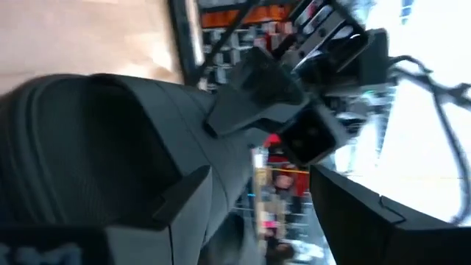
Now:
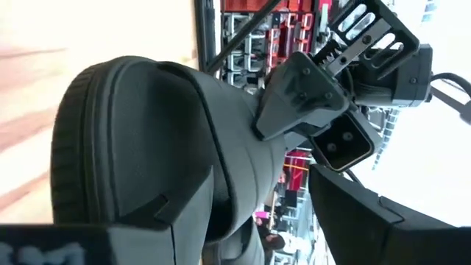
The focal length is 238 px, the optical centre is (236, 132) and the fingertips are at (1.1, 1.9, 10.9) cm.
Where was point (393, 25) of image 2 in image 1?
[345, 17]
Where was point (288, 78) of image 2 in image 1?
[247, 73]
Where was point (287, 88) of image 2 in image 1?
[245, 83]
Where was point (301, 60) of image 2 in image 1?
[258, 55]
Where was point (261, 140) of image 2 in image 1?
[216, 138]
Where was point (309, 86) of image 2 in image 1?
[268, 81]
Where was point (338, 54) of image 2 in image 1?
[296, 48]
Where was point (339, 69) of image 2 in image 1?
[299, 63]
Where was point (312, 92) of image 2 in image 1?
[271, 86]
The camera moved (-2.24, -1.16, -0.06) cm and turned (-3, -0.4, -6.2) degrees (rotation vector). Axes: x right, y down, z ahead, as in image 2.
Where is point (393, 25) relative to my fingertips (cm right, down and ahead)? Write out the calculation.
Match in image 1: (345, 17)
Lens distortion: small
With the camera's turn undone = (345, 17) rotated by (3, 0.4, 6.2) degrees = (363, 14)
Shift in x = 363 - 393 = -30 px
Pixels from centre = 363 - 236 = 127 px
Depth = (focal length * move right - pixels from centre * move ahead) / shift = (238 * (-2.24) - 127 * (-0.06)) / (-30) = (-533.12 - (-7.62)) / (-30) = -525.5 / (-30) = 17.5 cm
Right of the camera ≈ 11.7 cm
Down from the camera ≈ -8.0 cm
Offset = (right, down, depth) - fingertips = (11.7, -8.0, 17.5) - (1.1, 1.9, 10.9) = (10.6, -9.9, 6.6) cm
Between the fingers? no
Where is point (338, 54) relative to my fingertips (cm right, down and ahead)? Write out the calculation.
Match in image 1: (296, 48)
Lens distortion: small
With the camera's turn undone = (296, 48) rotated by (3, 0.4, 6.2) degrees = (309, 41)
Shift in x = 309 - 338 = -29 px
Pixels from centre = 309 - 236 = 73 px
Depth = (focal length * move right - pixels from centre * move ahead) / shift = (238 * (-2.24) - 73 * (-0.06)) / (-29) = (-533.12 - (-4.38)) / (-29) = -528.74 / (-29) = 18.2 cm
Right of the camera = (x - centre x) * depth / focal length = (338 - 236) * 18.2 / 238 = 7.8 cm
Down from the camera = (y - centre y) * depth / focal length = (54 - 132) * 18.2 / 238 = -6.0 cm
Offset = (right, down, depth) - fingertips = (7.8, -6.0, 18.2) - (1.1, 1.9, 10.9) = (6.7, -7.9, 7.3) cm
Between the fingers? no
